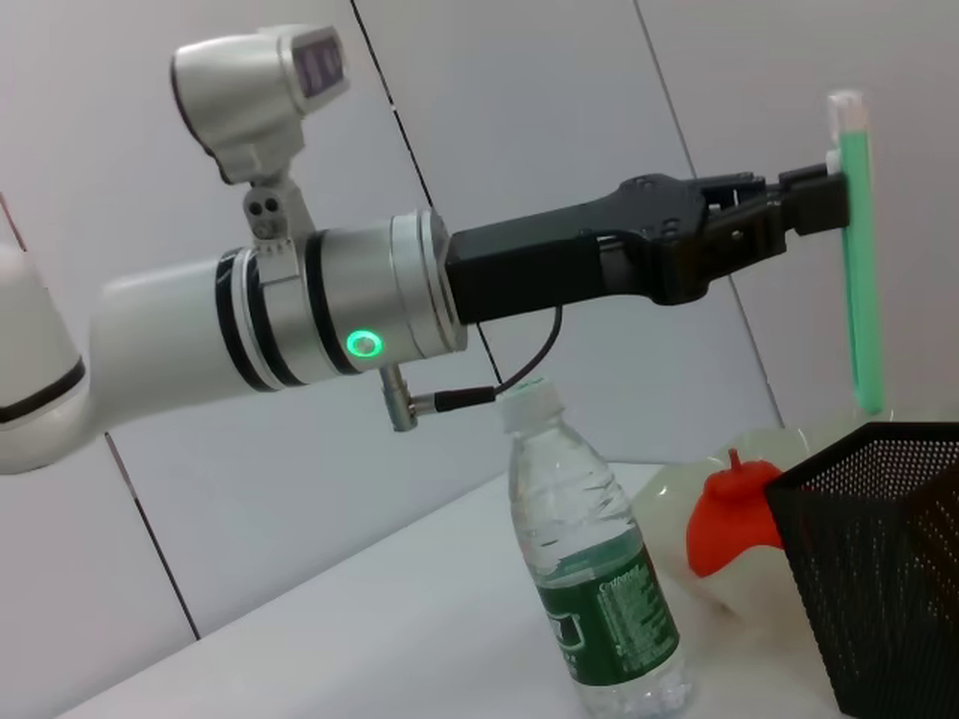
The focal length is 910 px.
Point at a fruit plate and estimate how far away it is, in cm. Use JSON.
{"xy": [779, 447], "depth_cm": 62.4}
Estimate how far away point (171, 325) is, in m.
0.378
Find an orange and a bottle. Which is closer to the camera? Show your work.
Orange: at (728, 519), depth ≈ 52.8 cm
Bottle: at (594, 575), depth ≈ 43.4 cm
Comparison: 43.4 < 52.8
Closer: bottle
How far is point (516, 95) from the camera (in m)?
0.820
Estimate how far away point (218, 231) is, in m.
0.914
